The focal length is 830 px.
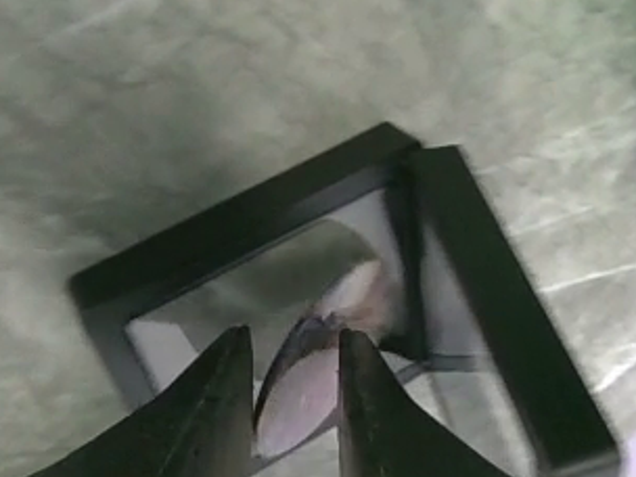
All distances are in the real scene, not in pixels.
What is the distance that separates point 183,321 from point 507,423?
0.064 m

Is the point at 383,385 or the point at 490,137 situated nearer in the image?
the point at 383,385

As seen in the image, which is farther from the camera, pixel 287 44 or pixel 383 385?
pixel 287 44

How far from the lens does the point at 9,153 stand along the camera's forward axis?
0.123 metres

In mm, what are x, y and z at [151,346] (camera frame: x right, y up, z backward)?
(-30, -20, -150)

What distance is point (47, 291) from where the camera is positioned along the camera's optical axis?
0.141m

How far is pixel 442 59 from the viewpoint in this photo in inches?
6.21

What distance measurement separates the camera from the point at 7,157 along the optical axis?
0.406 feet

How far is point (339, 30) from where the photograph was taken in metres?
0.142

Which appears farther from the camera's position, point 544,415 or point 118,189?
point 118,189

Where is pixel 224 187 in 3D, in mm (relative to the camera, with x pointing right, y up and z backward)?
(-17, 9, -149)

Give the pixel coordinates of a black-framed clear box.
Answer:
(473, 283)

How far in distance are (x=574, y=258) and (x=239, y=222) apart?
0.375 feet

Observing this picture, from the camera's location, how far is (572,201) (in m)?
0.208

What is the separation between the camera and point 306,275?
164mm

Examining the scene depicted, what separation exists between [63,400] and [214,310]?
0.034m

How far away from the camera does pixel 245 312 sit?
162 millimetres

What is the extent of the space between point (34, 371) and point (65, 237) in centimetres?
2.9
